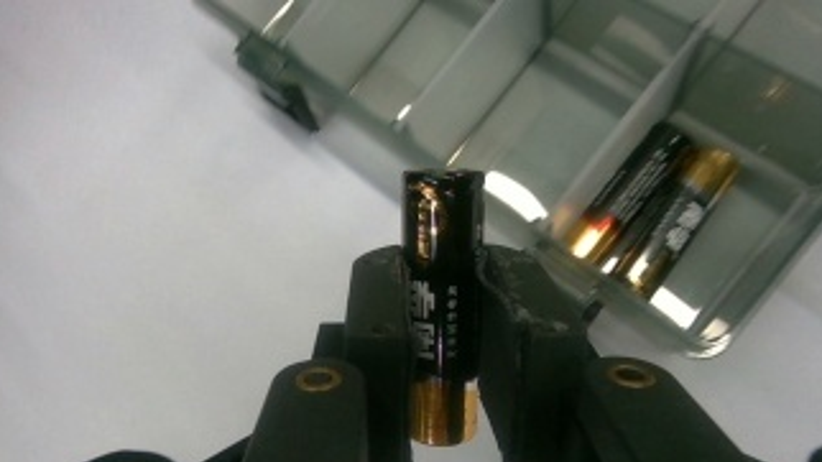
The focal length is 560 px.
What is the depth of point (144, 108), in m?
0.228
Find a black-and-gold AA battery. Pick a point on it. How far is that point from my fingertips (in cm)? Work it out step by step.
Where the fingertips would meet: pixel (443, 338), depth ≈ 11.2 cm
Black-and-gold AA battery: pixel (442, 192), depth ≈ 8.2 cm
Forward = object depth - fingertip depth = 8.2 - 11.2 = -3.0 cm
Right of the fingertips ≈ -0.2 cm
Down from the fingertips ≈ -2.3 cm
Total distance = √(forward² + right² + down²) = √((-3.0)² + (-0.2)² + (-2.3)²) = 3.8 cm
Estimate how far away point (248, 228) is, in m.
0.206
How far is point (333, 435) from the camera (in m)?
0.063
